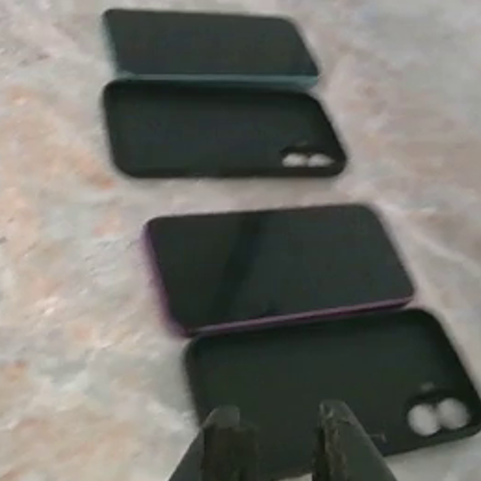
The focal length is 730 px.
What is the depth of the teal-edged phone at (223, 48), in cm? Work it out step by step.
True span ≈ 14.3 cm
Opposite edges: (109, 43), (309, 52)
Span in the image = √((309 − 109)² + (52 − 43)²) = 200 px
Distance from the camera = focal length × true span ÷ span in the image = 730 × 14.3 ÷ 200 = 52.2 cm
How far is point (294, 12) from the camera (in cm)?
57.8
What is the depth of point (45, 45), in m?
0.459
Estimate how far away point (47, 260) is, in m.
0.356
